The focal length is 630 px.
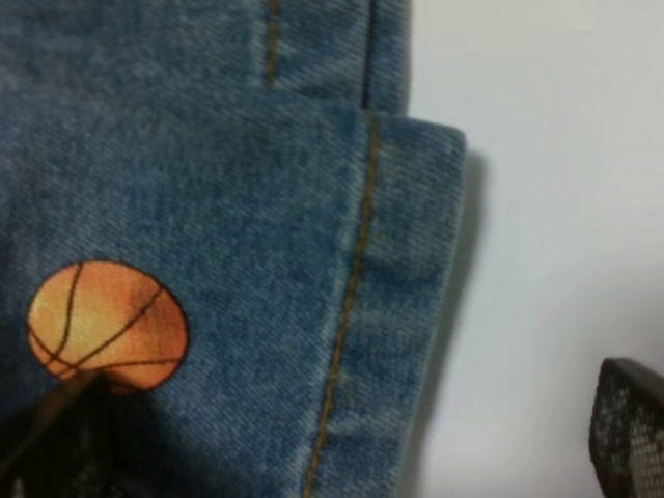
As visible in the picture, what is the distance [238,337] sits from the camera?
0.11 meters

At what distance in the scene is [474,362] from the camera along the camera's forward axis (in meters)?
0.12

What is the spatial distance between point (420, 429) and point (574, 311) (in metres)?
0.04

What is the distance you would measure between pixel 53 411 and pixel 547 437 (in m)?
0.09

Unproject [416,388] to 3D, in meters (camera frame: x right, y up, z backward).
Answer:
(0.014, -0.024, -0.110)

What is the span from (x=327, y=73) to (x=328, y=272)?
0.03m

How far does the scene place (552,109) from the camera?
0.353 feet

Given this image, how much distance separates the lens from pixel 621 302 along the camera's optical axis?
0.374ft

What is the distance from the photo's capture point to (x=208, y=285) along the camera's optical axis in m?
0.10

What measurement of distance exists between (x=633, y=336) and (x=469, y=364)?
0.03 metres

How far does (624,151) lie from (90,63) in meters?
0.09

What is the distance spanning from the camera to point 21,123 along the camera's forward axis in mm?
105

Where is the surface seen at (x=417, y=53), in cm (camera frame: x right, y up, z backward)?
(1.4, 3.3, -10.6)

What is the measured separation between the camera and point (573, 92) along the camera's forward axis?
10.7 centimetres

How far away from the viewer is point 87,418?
0.325 feet

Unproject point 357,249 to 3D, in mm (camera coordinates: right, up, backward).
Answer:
(4, 0, -103)

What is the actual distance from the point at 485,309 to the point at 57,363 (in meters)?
0.07

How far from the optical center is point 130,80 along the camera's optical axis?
10.5 cm
